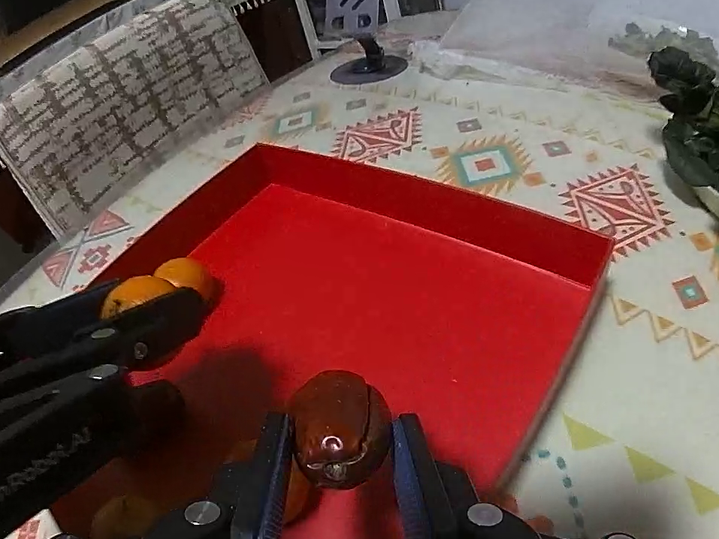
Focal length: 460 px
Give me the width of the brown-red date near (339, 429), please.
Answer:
Around 1.0 inches
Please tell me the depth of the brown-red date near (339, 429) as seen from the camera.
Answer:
Around 4.3 inches
